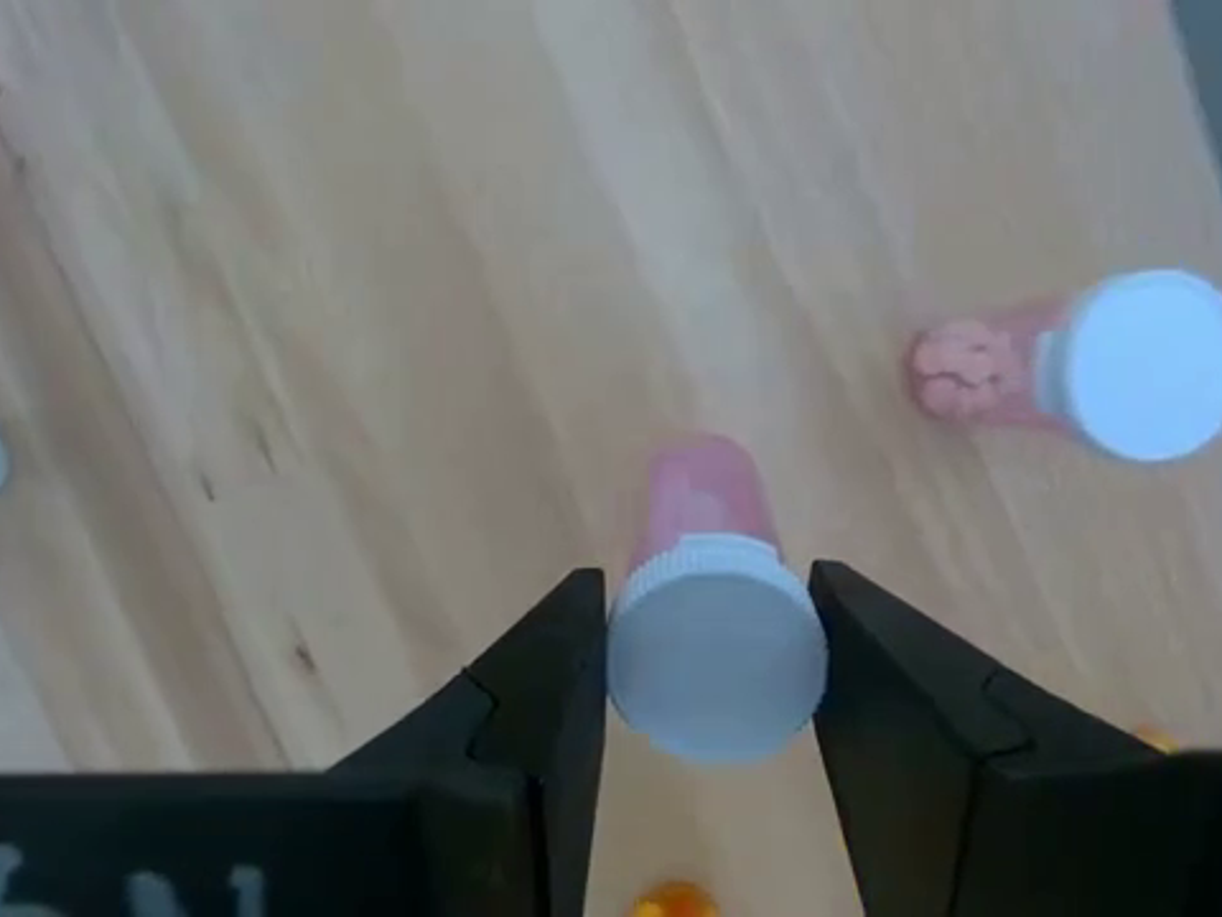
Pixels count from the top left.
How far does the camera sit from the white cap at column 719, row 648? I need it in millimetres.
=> 91
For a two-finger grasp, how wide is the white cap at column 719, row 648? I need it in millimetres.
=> 24
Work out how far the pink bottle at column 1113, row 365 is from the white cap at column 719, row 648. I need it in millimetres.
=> 69
